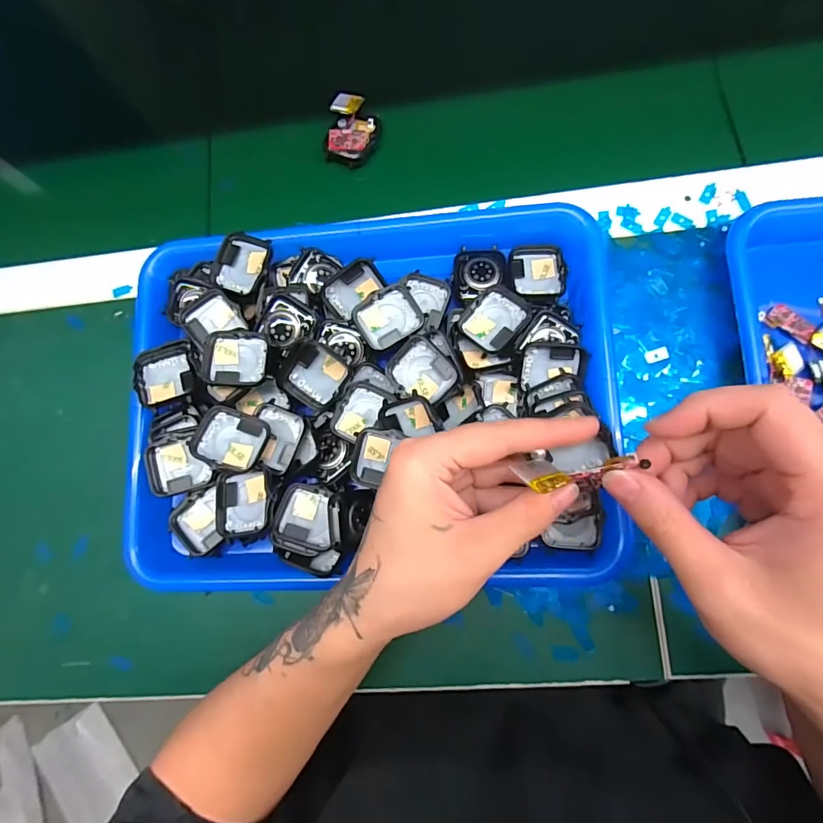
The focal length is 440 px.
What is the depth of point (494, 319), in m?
0.293
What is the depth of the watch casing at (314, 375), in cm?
29.4
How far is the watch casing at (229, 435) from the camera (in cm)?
28.4
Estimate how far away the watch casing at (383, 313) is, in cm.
30.3
